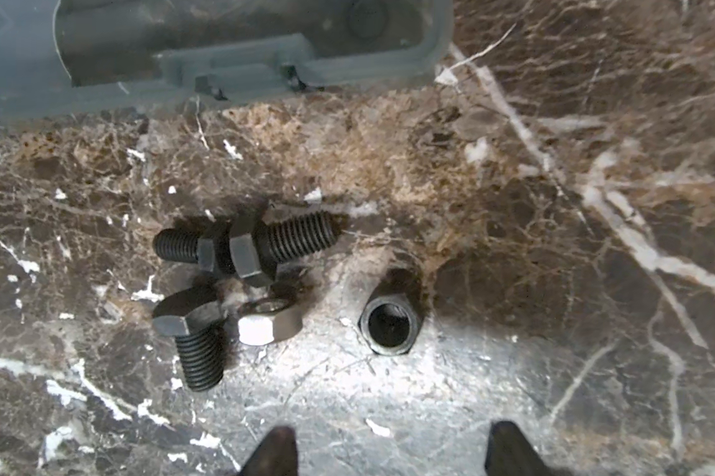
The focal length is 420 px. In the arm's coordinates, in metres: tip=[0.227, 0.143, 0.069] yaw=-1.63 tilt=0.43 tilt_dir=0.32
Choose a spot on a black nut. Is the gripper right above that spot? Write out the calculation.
Black nut: at (388, 325)
Where the gripper would land: (423, 344)
Gap right in the image ≈ -0.012 m
Gap up in the image ≈ 0.008 m
Image right, in the arm's axes = (cos(yaw), sin(yaw)) = (cos(-1.63), sin(-1.63)) = (-0.059, -0.998)
Image up, in the arm's axes = (-sin(yaw), cos(yaw)) = (0.998, -0.059)
Move = gap right × image right + gap up × image up = -0.012 × (-0.059, -0.998) + 0.008 × (0.998, -0.059) = (0.009, 0.012) m
New position = tip + move = (0.227, 0.143) + (0.009, 0.012) = (0.236, 0.155) m
Length of the move = √(0.009² + 0.012²) = 0.015 m
Lined up (within 0.02 m)? 0.015 < 0.02, so yes
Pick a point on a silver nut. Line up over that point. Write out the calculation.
Silver nut: at (265, 322)
Where the gripper would land: (423, 344)
Gap right in the image ≈ -0.051 m
Gap up in the image ≈ 0.012 m
Image right, in the arm's axes = (cos(yaw), sin(yaw)) = (cos(-1.63), sin(-1.63)) = (-0.059, -0.998)
Image up, in the arm's axes = (-sin(yaw), cos(yaw)) = (0.998, -0.059)
Move = gap right × image right + gap up × image up = -0.051 × (-0.059, -0.998) + 0.012 × (0.998, -0.059) = (0.015, 0.050) m
New position = tip + move = (0.227, 0.143) + (0.015, 0.050) = (0.242, 0.193) m
Length of the move = √(0.015² + 0.050²) = 0.052 m
Lined up before moving (within 0.02 m)? 0.052 ≥ 0.02, so no
